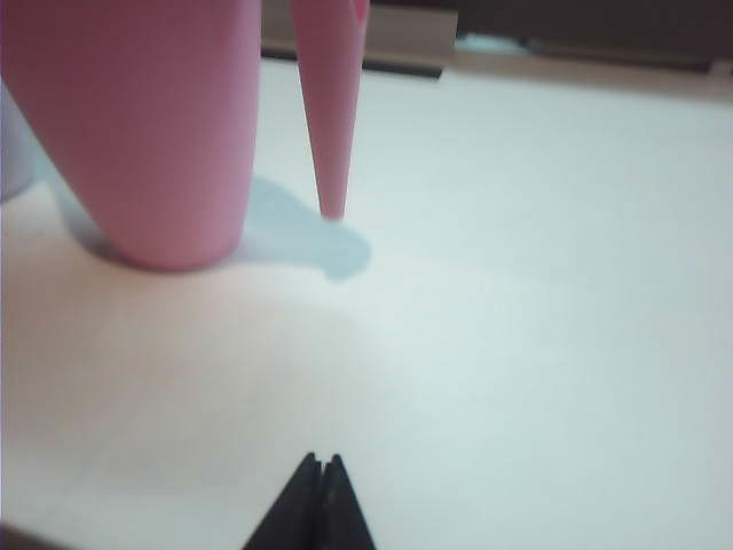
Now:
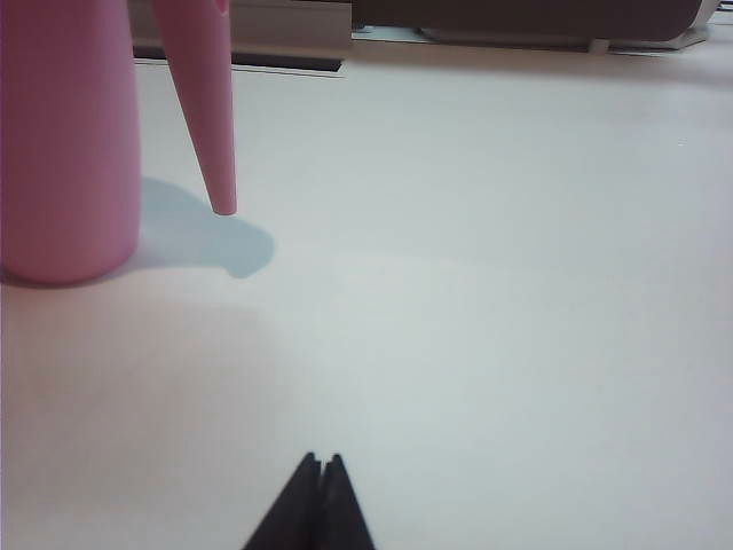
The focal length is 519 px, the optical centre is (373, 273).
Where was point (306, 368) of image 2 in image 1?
[396, 385]
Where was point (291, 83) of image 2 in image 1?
[392, 89]
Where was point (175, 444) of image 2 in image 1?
[263, 446]
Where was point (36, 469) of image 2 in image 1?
[129, 452]
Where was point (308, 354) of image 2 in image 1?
[398, 371]
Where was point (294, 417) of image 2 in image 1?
[382, 436]
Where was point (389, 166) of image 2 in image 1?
[490, 182]
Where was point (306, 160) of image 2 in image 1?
[404, 169]
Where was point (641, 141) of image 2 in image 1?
out of view
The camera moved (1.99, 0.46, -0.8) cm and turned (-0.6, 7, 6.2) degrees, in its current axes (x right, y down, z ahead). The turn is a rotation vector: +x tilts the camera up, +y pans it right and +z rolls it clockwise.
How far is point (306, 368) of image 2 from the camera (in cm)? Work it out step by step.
In image 1: (396, 385)
Lens distortion: small
Corrected for the turn = (396, 385) rotated by (0.6, -7, -6.2) degrees = (344, 380)
Parallax in x = 344 − 306 = 38 px
Pixels from centre = 344 − 373 = -29 px
Depth = (focal length × move right − pixels from centre × move ahead) / parallax = (519 × 1.99 − (-29) × (-0.8)) / 38 = (1032.81 − 23.2) / 38 = 1009.61 / 38 = 26.6 cm
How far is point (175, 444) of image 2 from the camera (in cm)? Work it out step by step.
In image 1: (263, 446)
Lens distortion: small
Corrected for the turn = (263, 446) rotated by (0.6, -7, -6.2) degrees = (215, 460)
Parallax in x = 215 − 175 = 40 px
Pixels from centre = 215 − 373 = -158 px
Depth = (focal length × move right − pixels from centre × move ahead) / parallax = (519 × 1.99 − (-158) × (-0.8)) / 40 = (1032.81 − 126.4) / 40 = 906.41 / 40 = 22.7 cm
